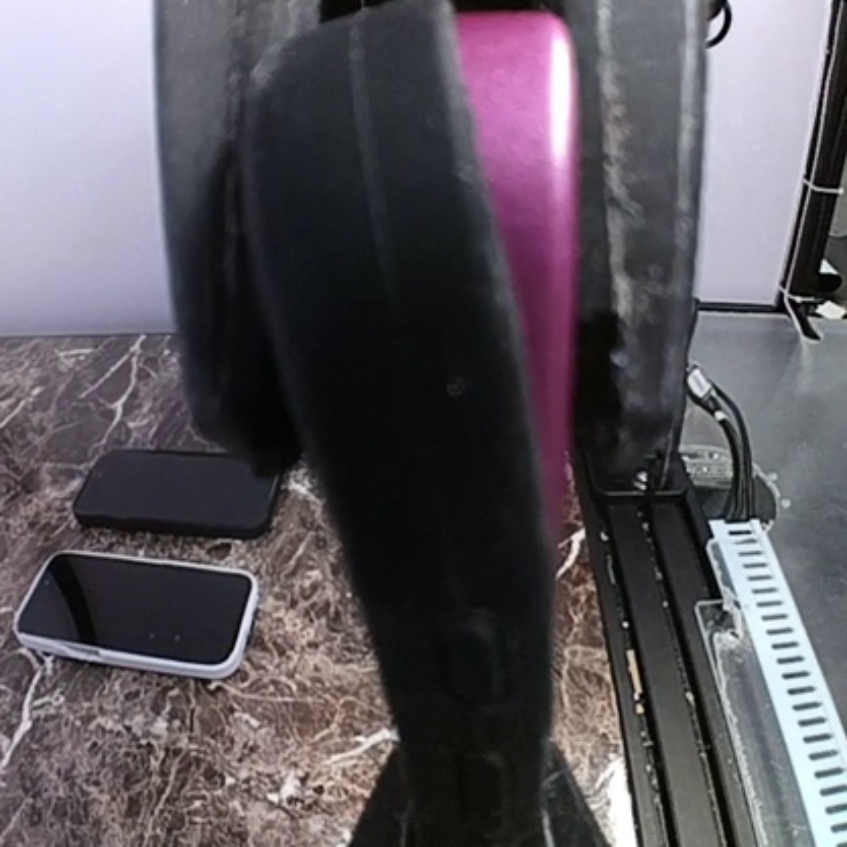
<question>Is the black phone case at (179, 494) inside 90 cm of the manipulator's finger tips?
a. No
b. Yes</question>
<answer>b. Yes</answer>
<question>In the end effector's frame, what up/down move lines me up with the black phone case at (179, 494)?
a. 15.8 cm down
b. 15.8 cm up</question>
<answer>a. 15.8 cm down</answer>
